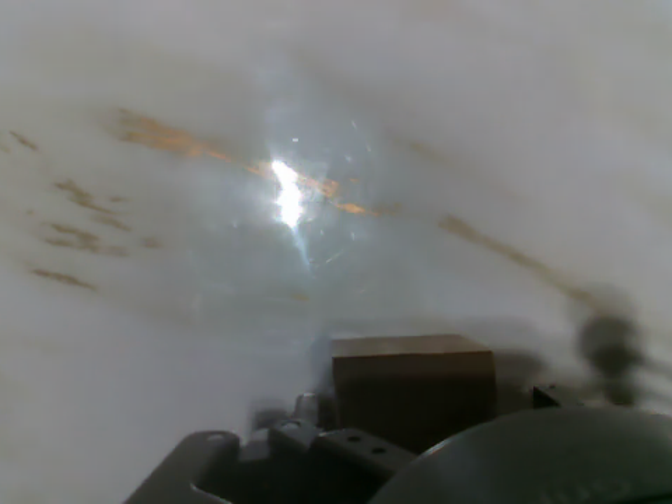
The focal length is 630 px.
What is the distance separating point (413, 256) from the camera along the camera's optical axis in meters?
0.288

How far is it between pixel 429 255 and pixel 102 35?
0.178m

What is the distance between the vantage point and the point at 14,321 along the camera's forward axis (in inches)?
11.08

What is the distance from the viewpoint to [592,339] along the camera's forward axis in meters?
0.291

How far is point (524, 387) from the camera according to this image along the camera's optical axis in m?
0.289

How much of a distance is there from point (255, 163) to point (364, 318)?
86 mm

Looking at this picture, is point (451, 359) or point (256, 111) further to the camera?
point (256, 111)

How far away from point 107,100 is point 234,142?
0.060 meters

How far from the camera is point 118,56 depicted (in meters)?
0.284

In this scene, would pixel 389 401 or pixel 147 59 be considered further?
pixel 147 59

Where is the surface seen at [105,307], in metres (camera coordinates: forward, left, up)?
(0.283, 0.104, -0.025)

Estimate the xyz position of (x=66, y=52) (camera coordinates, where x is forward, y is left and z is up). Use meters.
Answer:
(0.284, 0.121, 0.090)

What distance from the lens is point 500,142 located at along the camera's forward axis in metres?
0.289

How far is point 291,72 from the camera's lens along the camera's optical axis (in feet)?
0.941

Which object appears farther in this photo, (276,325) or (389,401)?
(276,325)

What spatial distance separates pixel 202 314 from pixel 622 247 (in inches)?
7.57

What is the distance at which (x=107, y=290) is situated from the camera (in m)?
0.283

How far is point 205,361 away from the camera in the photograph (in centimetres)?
28.4

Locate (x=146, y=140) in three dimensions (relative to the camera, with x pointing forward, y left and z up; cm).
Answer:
(28.4, 8.6, 5.0)

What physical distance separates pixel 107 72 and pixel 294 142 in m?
0.090

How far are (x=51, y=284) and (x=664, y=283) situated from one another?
0.907 feet
